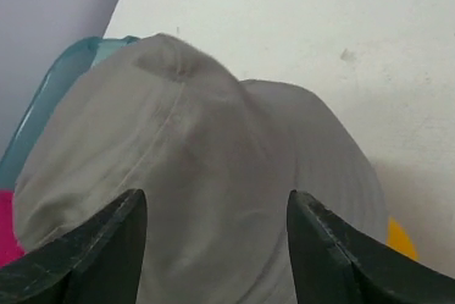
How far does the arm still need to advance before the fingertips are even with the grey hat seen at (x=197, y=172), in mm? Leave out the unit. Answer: 45
